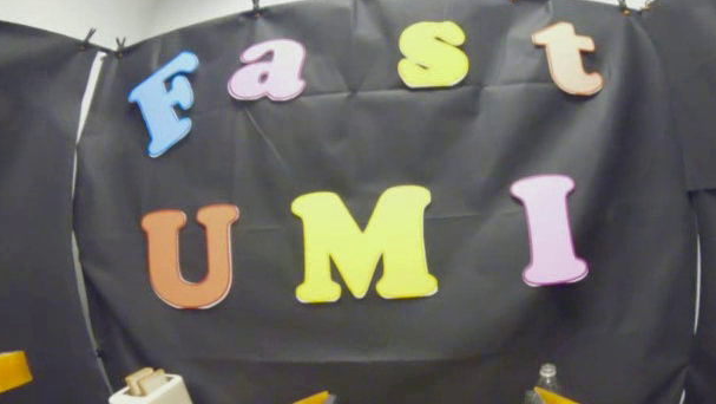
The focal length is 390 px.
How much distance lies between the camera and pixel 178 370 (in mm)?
905

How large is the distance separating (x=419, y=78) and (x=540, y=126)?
0.375 metres

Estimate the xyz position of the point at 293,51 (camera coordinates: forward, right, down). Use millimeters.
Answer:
(1085, -217, -529)

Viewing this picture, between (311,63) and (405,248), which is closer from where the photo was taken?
(405,248)

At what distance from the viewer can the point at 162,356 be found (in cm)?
91.6

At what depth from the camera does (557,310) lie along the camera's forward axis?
80.4 cm

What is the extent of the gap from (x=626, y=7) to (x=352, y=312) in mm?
1580

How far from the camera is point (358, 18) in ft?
3.599

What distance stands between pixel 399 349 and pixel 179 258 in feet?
2.159

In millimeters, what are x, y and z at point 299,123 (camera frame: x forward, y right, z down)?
(1028, -168, -247)

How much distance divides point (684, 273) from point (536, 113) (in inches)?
26.33

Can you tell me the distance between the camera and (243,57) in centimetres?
109.9

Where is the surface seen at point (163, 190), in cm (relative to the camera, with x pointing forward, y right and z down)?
(102.2, -58.0, -5.6)

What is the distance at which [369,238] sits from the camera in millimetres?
942

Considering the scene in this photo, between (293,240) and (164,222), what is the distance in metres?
0.404

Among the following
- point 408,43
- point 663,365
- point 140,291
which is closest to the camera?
point 663,365

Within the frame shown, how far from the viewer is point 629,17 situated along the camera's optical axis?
3.240 ft

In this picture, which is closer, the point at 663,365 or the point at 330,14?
the point at 663,365

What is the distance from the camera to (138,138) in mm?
1052

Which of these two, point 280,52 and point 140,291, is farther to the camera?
point 280,52

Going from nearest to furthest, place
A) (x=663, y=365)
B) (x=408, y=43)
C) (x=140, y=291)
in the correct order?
(x=663, y=365), (x=140, y=291), (x=408, y=43)

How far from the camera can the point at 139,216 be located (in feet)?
3.311

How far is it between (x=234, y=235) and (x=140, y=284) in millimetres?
352
